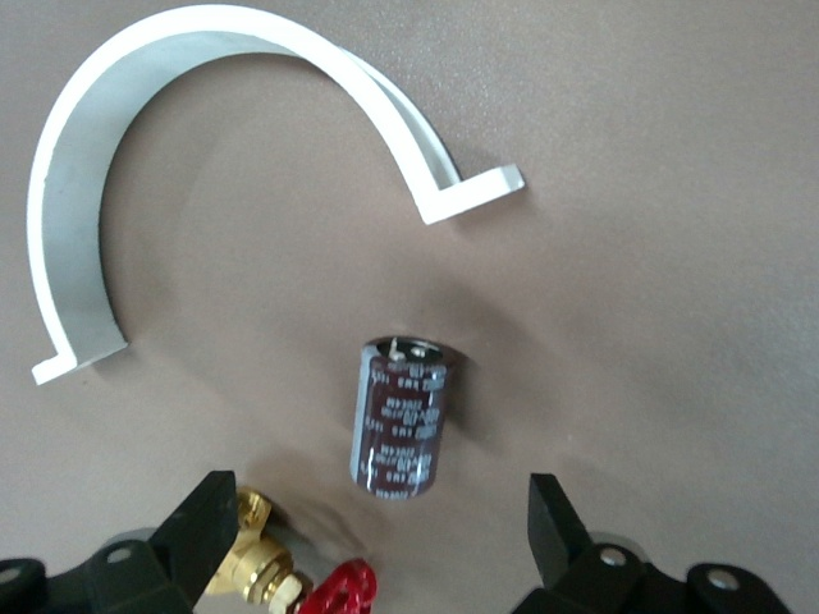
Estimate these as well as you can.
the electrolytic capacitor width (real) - 28 millimeters
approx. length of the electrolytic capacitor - 53 millimeters
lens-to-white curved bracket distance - 183 millimeters
